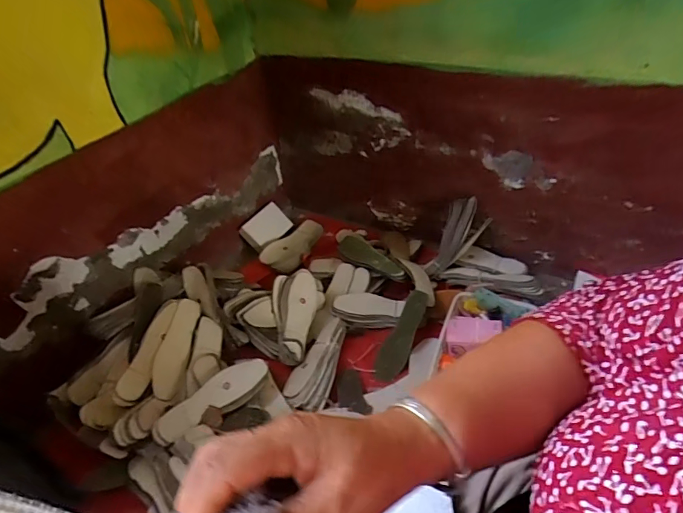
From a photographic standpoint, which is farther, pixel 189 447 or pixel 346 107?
pixel 346 107

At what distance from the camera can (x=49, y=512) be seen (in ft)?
0.683

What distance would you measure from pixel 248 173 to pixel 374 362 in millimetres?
747

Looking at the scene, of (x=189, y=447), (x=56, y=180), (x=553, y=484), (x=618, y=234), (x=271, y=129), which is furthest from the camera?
(x=271, y=129)

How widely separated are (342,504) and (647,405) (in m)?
0.166

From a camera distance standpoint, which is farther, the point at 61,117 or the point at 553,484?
the point at 61,117

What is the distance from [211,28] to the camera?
1189 millimetres

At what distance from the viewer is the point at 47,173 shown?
0.895 meters

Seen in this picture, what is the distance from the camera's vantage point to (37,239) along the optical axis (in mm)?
893

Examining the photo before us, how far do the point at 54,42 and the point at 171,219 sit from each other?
1.592ft

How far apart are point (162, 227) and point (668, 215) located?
1.194 m

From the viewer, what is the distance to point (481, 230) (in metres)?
1.164

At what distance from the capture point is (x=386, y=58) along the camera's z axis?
3.660 ft

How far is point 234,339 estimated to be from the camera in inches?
42.62

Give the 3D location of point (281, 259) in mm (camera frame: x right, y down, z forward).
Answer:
(-184, 8, 1359)

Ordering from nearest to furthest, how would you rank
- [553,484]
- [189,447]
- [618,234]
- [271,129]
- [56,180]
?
1. [553,484]
2. [189,447]
3. [56,180]
4. [618,234]
5. [271,129]

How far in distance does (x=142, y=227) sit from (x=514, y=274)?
95.3cm

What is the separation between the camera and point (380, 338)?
106.4 cm

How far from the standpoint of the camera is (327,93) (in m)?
1.307

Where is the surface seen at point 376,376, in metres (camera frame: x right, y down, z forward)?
(0.079, 0.272, 0.996)

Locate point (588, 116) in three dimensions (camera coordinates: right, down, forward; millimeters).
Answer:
(507, -287, 903)

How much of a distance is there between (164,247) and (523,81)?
0.957 meters

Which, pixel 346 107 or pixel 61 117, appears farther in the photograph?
pixel 346 107
